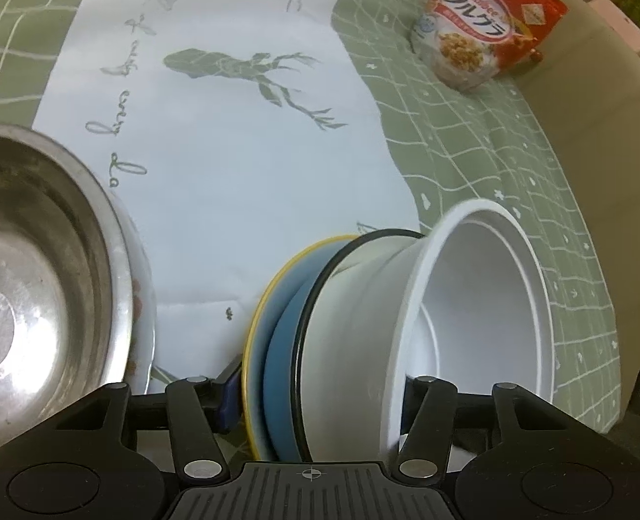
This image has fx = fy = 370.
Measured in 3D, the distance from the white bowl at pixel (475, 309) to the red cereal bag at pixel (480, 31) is 19.5 in.
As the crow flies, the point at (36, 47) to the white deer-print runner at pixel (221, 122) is 6.9 in.
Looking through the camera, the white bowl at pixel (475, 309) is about 7.4 in away.
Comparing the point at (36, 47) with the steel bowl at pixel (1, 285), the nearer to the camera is the steel bowl at pixel (1, 285).
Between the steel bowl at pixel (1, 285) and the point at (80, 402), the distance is 4.6 in.
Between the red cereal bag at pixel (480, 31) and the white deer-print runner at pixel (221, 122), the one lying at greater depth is the red cereal bag.
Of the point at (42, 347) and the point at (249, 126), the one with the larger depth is the point at (249, 126).
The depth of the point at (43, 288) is 5.7 in.
